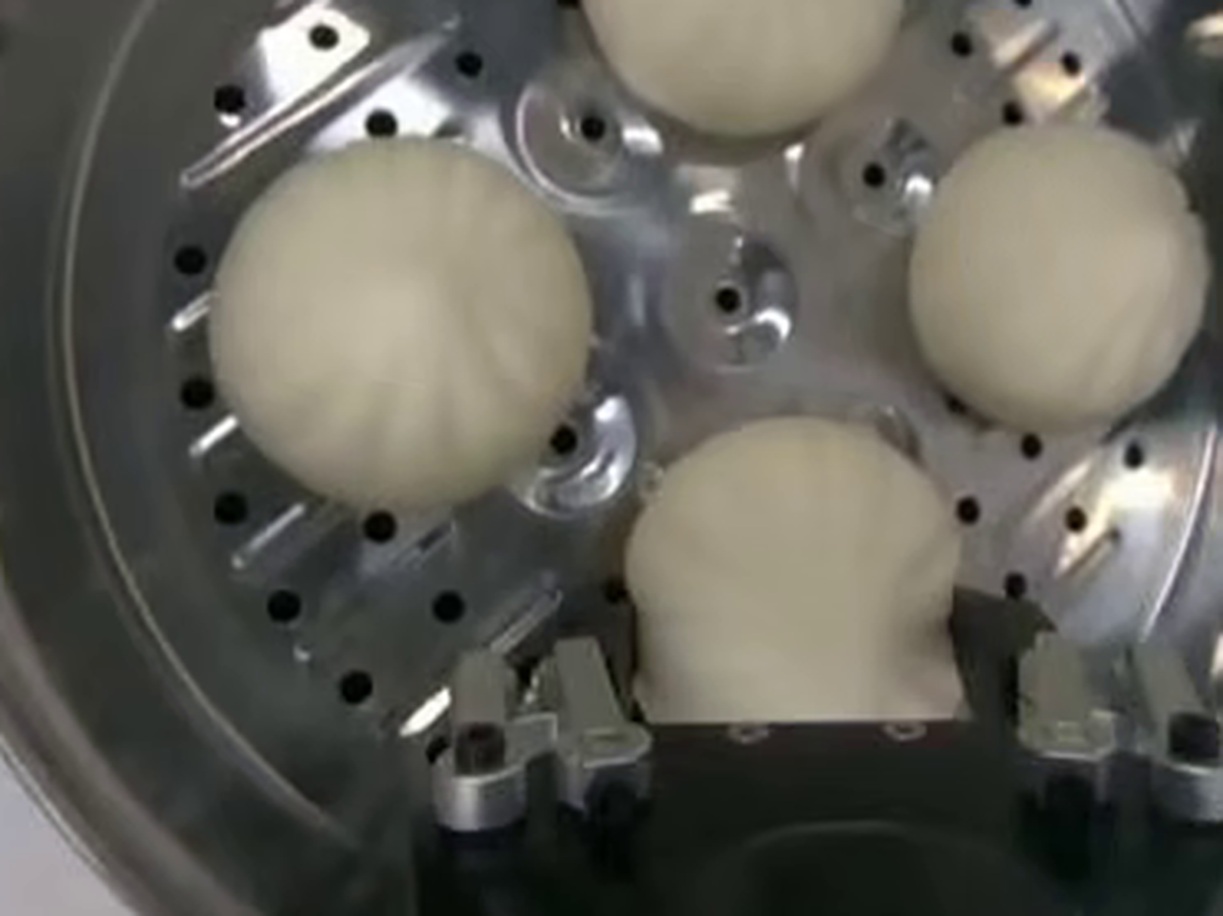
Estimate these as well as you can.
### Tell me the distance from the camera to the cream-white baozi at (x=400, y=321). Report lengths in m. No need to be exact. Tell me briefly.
Around 0.18 meters.

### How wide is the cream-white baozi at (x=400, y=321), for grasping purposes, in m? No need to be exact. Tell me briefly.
Probably around 0.06 meters.

